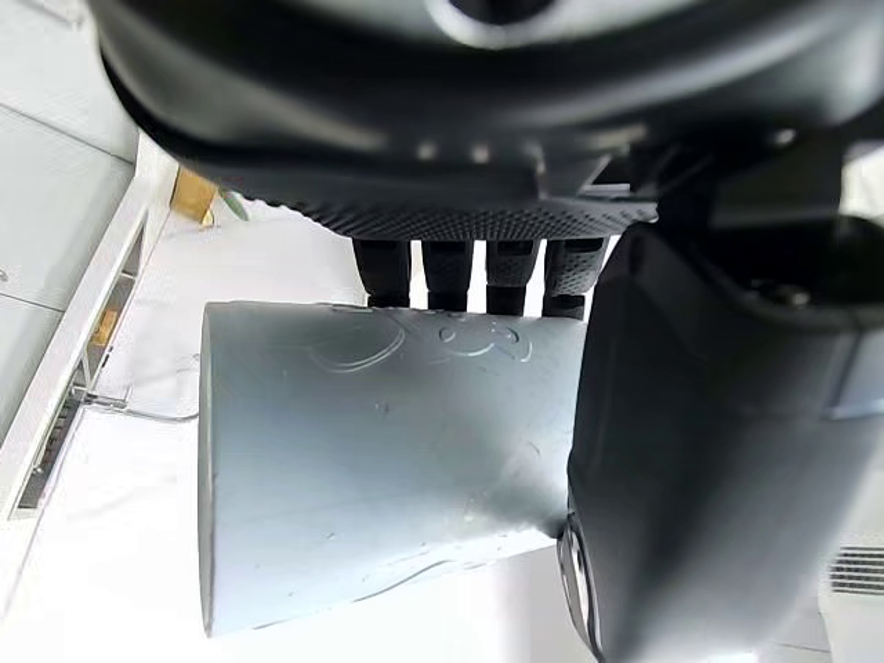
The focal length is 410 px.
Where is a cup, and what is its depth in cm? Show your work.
Pixel: (373, 455)
Opposite edges: (383, 591), (394, 310)
Apparent span = sqrt((394 - 383)^2 + (591 - 310)^2) = 281 px
Physical span: about 5.9 cm
Depth = focal length * physical span / apparent span = 410 * 5.9 / 281 = 8.6 cm
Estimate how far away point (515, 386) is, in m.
0.095
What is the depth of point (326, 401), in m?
0.078
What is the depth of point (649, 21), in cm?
4.2
